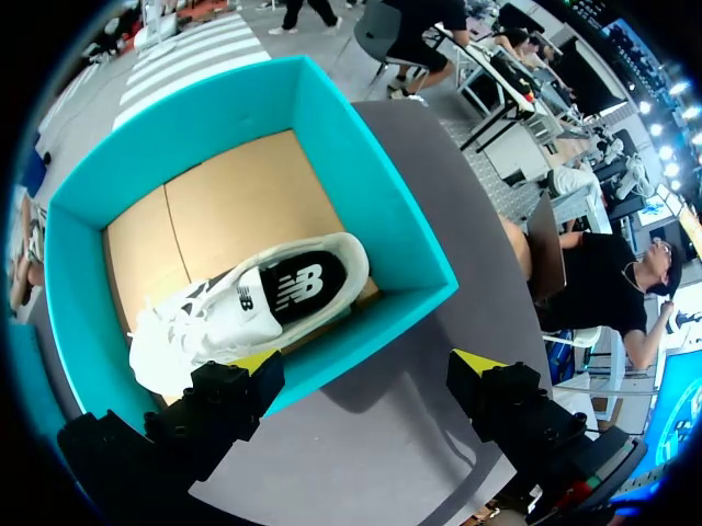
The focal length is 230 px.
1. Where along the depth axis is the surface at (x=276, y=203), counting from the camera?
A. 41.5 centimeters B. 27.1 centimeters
B. 27.1 centimeters
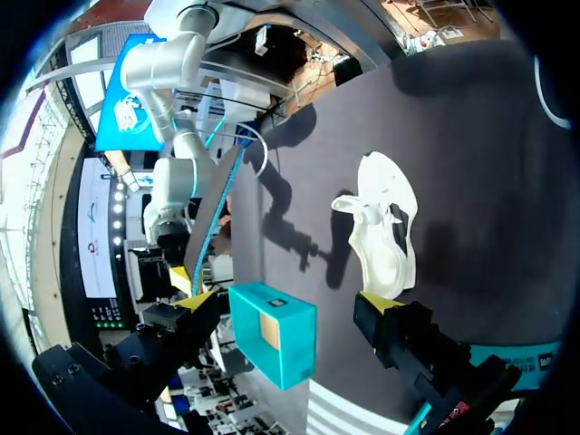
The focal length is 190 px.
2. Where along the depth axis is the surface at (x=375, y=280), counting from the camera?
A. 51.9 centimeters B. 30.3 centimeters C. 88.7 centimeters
B. 30.3 centimeters
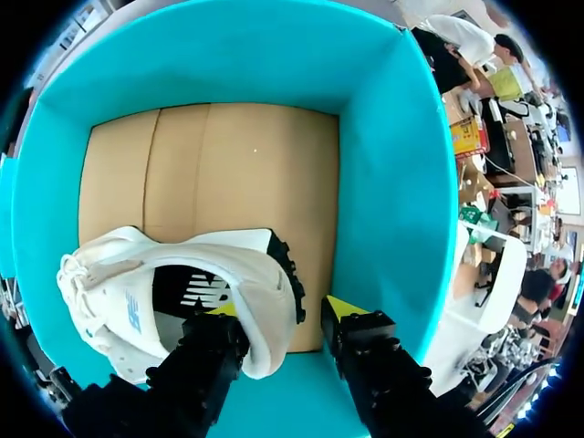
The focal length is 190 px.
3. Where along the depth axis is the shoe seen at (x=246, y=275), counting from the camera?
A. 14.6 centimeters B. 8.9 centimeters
B. 8.9 centimeters
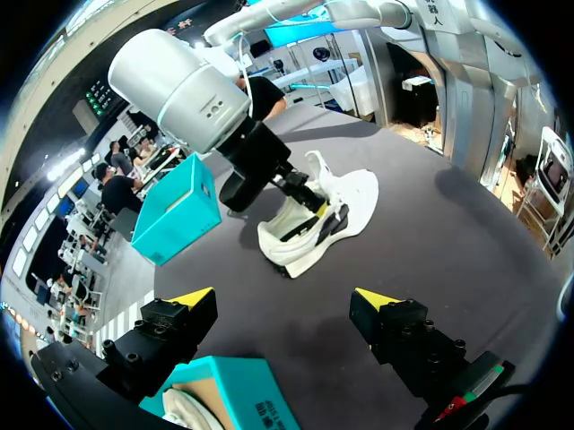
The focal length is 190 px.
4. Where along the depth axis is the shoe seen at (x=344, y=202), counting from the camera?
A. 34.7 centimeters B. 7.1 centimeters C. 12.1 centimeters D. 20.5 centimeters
A. 34.7 centimeters
